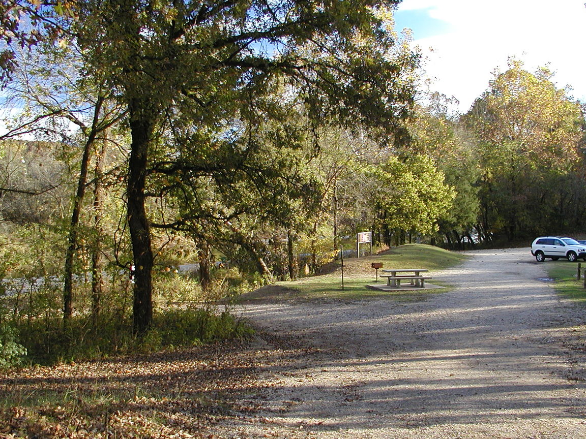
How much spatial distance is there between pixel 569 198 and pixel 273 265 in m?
42.2

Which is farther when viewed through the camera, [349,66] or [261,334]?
[261,334]

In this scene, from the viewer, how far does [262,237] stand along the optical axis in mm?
21461

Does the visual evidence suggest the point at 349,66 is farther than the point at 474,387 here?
Yes

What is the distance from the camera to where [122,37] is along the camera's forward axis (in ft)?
27.5

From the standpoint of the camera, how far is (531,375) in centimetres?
862

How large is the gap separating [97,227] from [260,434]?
29.4 feet

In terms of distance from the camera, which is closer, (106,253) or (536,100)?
(106,253)

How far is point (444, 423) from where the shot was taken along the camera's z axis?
649 centimetres

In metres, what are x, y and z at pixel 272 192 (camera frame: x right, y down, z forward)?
(-0.42, -0.56, 11.35)

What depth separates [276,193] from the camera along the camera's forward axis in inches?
436

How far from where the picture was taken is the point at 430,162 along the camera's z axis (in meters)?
43.8

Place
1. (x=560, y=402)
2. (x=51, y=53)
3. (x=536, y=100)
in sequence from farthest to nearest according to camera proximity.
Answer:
(x=536, y=100)
(x=51, y=53)
(x=560, y=402)

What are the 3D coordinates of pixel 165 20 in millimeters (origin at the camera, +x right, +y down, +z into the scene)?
(-2090, -3258, 9081)

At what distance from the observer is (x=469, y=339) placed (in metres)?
11.9

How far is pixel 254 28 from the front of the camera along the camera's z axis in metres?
10.8

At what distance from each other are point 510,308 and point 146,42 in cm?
1280

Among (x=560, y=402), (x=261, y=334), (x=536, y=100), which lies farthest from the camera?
(x=536, y=100)

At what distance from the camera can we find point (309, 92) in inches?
432

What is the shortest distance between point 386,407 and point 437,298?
12.6 meters

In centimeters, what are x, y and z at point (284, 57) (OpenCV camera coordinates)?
(-17, -323, 1094)

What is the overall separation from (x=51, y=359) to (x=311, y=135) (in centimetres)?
748

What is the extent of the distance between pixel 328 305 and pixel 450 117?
4868 centimetres
